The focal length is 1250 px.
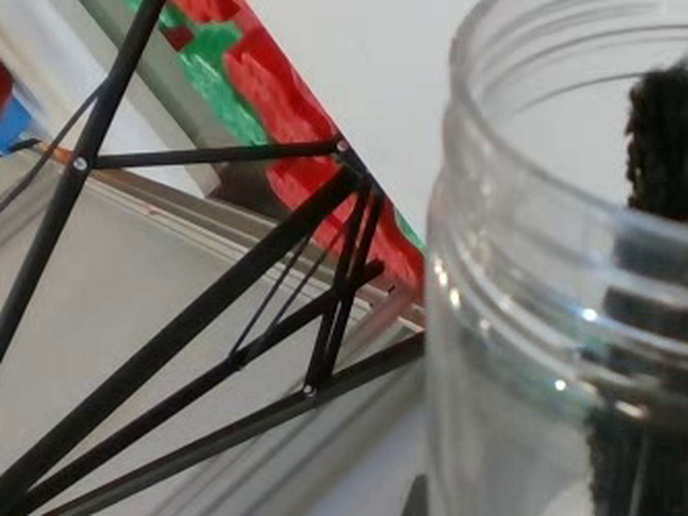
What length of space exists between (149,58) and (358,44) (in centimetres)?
66.2

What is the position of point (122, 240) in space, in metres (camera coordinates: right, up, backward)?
(-0.389, 0.030, -2.217)

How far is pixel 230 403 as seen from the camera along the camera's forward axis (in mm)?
1325

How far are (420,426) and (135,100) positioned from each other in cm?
46.0

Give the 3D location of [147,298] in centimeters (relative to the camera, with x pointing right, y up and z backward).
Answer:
(-30.5, -6.3, -195.2)

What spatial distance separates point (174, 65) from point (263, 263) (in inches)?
16.25

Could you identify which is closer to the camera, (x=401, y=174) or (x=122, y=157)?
(x=401, y=174)

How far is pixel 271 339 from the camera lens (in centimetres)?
108.7

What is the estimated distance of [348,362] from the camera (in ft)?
3.85

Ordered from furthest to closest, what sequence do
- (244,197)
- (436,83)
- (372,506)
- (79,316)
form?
(79,316)
(244,197)
(372,506)
(436,83)

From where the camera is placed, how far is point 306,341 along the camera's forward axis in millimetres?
1319

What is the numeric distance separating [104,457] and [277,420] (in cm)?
18.3

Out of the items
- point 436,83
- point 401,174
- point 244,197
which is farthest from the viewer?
point 244,197

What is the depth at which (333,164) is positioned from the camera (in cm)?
111.8

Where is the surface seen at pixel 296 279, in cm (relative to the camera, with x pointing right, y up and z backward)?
(-5.5, -2.5, -143.3)

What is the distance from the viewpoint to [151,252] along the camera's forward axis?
6.852 ft

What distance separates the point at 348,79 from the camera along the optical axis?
72.7 centimetres

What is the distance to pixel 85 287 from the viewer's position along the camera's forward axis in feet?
7.09

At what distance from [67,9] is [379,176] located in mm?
592

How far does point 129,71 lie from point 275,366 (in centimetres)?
46.3

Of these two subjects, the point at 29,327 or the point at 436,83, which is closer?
the point at 436,83

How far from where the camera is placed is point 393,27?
0.62 m
